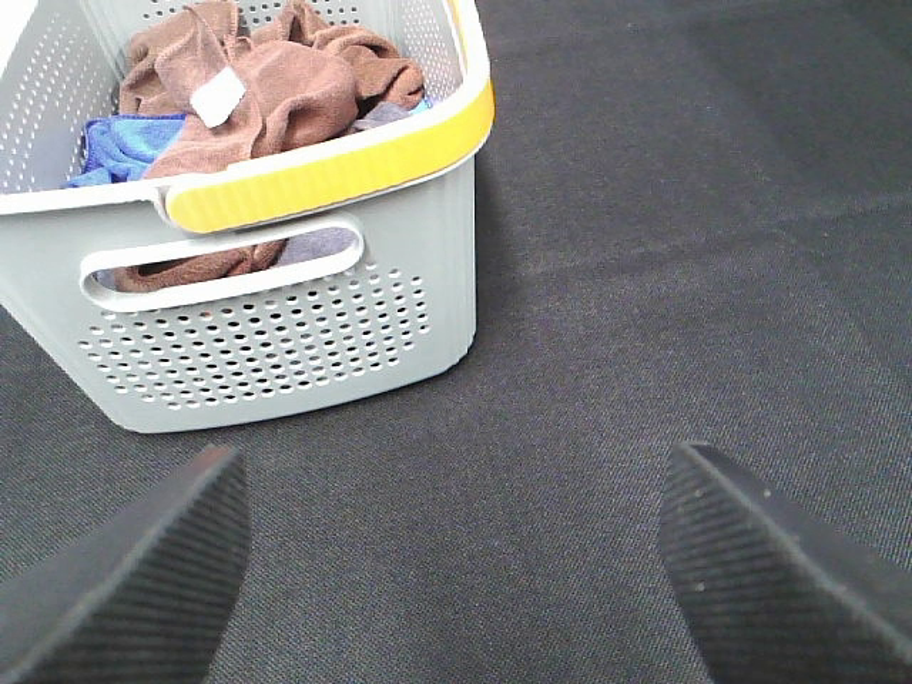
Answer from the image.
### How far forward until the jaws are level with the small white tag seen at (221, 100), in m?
0.359

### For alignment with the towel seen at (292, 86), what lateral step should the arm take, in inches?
4.2 left

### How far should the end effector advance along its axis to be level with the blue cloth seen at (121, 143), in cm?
38.4

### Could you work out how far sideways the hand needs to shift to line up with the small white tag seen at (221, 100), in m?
0.139 left

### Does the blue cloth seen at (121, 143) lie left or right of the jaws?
left

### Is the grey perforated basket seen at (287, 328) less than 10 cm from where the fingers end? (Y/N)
N

